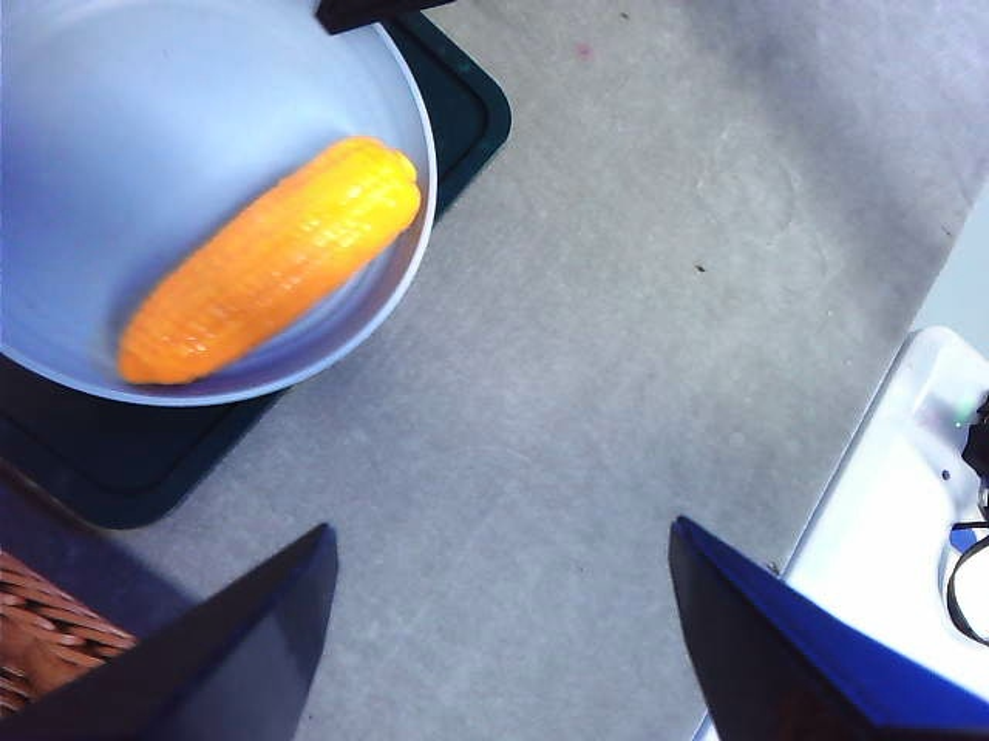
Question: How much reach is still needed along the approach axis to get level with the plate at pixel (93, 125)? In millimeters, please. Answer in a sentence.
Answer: That'd be 196 mm.

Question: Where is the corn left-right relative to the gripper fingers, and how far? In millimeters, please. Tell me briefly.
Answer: For the corn: 88 mm to the left.

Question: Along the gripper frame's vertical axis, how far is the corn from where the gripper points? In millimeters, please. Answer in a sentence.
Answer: Moving 19 mm up aligns it.

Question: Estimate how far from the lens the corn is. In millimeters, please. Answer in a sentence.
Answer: The corn sits about 260 mm away.

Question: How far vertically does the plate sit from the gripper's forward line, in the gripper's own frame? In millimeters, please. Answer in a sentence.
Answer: Shift 64 mm up to line up.

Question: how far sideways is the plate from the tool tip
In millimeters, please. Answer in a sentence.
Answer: My estimate is 167 mm to the left.

